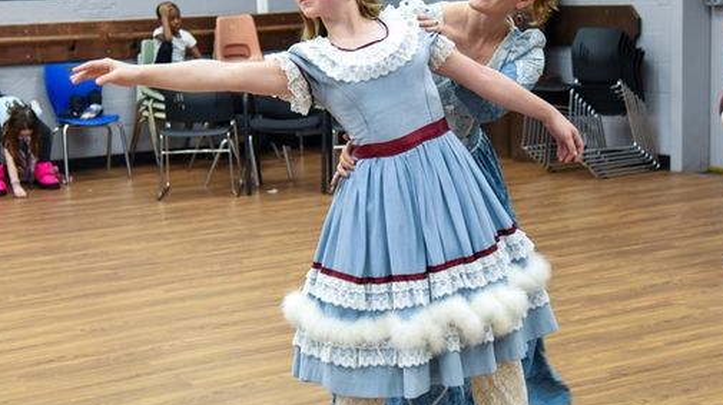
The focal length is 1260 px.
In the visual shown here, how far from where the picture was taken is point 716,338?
452cm

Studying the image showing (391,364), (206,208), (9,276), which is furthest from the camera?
(206,208)

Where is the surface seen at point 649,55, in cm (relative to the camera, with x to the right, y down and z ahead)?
(204, -104, 890)

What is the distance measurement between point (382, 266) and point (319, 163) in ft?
22.8

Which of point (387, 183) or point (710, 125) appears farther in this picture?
point (710, 125)

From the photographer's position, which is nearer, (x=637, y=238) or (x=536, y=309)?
(x=536, y=309)

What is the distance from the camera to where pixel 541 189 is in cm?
806

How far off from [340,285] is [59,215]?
5371mm

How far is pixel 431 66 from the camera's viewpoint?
9.71 feet

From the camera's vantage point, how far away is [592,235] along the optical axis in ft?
21.4

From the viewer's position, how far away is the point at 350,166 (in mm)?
2964

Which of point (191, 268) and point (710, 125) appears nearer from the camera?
point (191, 268)

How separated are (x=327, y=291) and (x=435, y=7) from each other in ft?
3.21

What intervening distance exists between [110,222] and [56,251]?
850 millimetres

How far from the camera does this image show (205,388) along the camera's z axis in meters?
4.18

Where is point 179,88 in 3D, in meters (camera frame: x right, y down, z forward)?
(-0.40, -0.25, 2.78)

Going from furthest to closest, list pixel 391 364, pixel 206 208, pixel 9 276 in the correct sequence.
pixel 206 208 → pixel 9 276 → pixel 391 364

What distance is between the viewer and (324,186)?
833 centimetres

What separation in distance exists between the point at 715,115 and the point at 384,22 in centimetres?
618

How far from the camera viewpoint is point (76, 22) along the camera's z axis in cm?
976

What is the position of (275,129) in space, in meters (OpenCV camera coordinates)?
(-0.58, -0.49, 8.42)

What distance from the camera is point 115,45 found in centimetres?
986

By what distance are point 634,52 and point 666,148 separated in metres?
0.71
